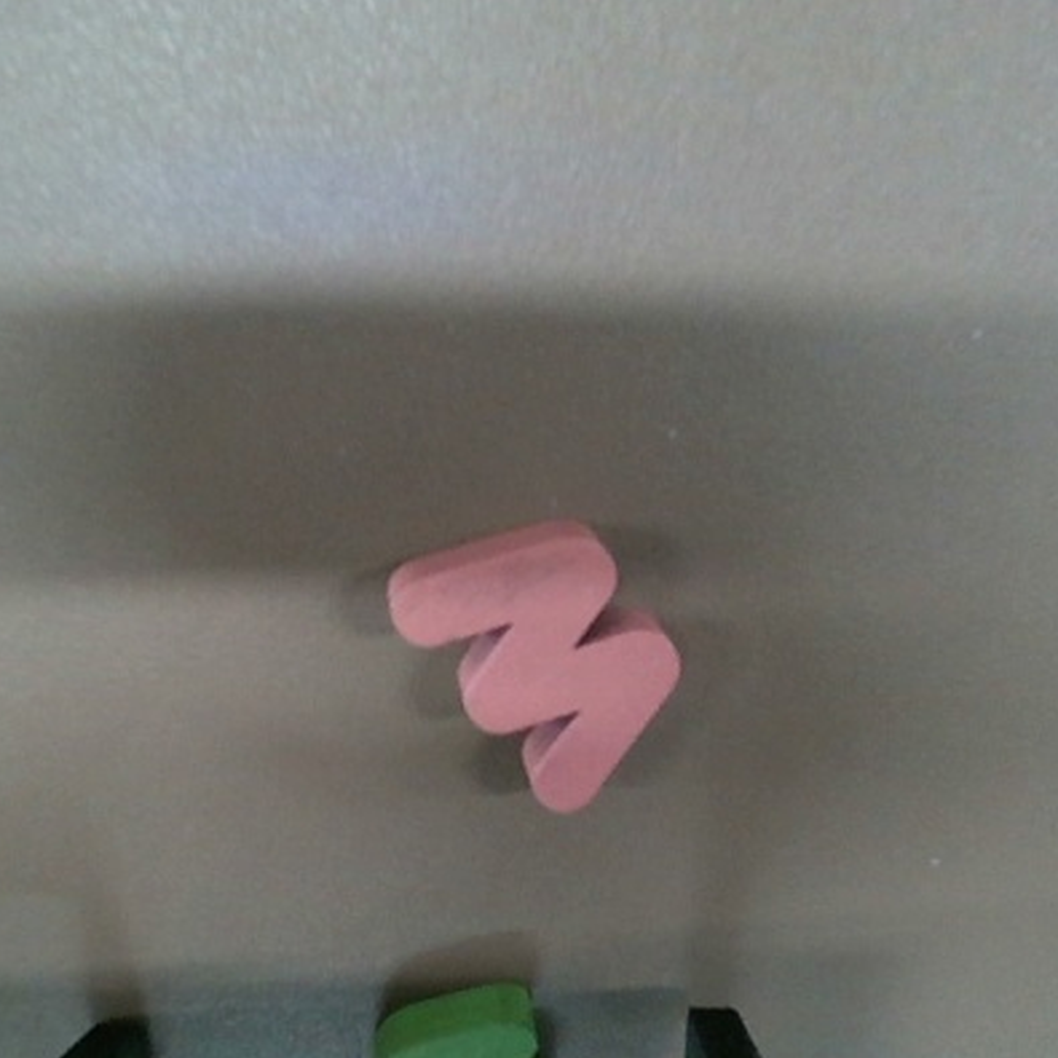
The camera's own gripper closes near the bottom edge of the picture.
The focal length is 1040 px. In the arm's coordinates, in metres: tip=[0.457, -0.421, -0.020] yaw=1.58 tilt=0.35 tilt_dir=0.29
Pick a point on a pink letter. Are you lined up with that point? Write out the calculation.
Pink letter: pixel (539, 662)
Spot straight below the gripper: (414, 1039)
Error right in the picture ≈ 0.017 m
Error up in the picture ≈ 0.073 m
Picture right, in the arm's axes = (cos(yaw), sin(yaw)) = (cos(1.58), sin(1.58)) = (-0.009, 1.000)
Picture up, in the arm's axes = (-sin(yaw), cos(yaw)) = (-1.000, -0.009)
Move = error right × picture right + error up × picture up = 0.017 × (-0.009, 1.000) + 0.073 × (-1.000, -0.009) = (-0.073, 0.016) m
New position = tip + move = (0.457, -0.421) + (-0.073, 0.016) = (0.384, -0.405) m
Distance to move = √((-0.073)² + 0.016²) = 0.075 m
Lined up (within 0.02 m)? 0.075 ≥ 0.02, so no
